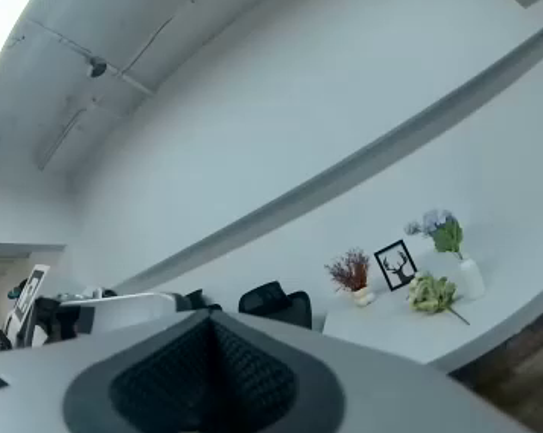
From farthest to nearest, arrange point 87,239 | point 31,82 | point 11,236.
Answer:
point 87,239
point 11,236
point 31,82

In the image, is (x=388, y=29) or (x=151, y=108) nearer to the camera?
(x=388, y=29)

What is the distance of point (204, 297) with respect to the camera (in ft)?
5.62

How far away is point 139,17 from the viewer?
1.29 meters

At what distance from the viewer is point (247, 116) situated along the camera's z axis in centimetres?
153.4

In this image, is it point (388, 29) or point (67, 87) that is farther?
point (67, 87)

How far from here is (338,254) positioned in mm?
1447

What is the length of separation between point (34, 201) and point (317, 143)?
2819mm

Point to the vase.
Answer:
(470, 277)

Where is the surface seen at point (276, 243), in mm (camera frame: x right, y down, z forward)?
(34, 186, 1578)

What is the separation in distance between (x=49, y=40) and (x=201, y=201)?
183.4 centimetres

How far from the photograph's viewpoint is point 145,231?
5.768 feet

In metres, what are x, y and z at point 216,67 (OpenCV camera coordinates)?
(-0.404, -1.230, 1.636)

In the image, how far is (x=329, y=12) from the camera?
137.4 centimetres

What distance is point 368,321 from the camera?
0.88 metres

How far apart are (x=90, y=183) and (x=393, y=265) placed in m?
2.85

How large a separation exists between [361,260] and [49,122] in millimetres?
2970

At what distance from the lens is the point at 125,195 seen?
1.86 m
